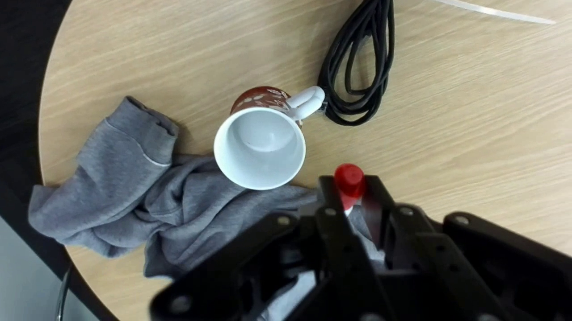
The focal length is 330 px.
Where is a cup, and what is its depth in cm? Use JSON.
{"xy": [259, 138], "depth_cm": 41.4}
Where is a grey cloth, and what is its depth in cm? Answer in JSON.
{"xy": [141, 195], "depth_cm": 41.3}
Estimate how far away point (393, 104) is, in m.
0.405
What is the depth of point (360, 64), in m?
0.387
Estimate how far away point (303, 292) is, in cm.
44.5
